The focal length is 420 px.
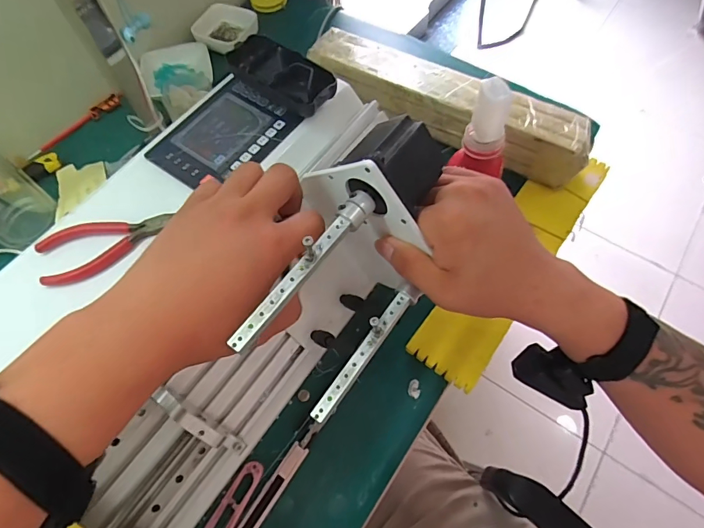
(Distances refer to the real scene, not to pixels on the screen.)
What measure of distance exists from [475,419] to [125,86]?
3.525ft

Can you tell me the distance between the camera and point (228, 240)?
10.49 inches

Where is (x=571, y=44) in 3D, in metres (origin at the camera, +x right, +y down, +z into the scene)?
(0.913, -0.914, 1.761)

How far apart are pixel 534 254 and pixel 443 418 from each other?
96.9 cm

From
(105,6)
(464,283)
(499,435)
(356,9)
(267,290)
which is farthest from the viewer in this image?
(356,9)

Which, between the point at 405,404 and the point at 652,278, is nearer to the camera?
the point at 405,404

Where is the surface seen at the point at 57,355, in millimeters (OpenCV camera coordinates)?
(-146, 45, 211)

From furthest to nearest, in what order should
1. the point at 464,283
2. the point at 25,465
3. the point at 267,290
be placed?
the point at 464,283 → the point at 267,290 → the point at 25,465

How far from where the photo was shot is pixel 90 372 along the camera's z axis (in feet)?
0.679

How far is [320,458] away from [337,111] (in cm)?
33.8

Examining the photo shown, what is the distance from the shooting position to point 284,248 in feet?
0.933

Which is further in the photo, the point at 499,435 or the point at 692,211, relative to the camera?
the point at 692,211

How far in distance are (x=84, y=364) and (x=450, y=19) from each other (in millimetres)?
2068

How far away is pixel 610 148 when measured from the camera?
1.661 meters

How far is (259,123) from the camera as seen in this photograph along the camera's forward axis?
1.329 ft

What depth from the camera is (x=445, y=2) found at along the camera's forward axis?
1.791 metres

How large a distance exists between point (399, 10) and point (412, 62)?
172.9 centimetres

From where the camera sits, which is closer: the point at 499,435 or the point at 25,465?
the point at 25,465

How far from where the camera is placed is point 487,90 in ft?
1.191

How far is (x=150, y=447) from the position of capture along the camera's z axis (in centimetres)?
32.6

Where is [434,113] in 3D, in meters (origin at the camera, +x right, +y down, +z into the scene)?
(0.103, -0.187, 0.528)

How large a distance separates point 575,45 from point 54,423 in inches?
83.71

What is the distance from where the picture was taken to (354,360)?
314 millimetres
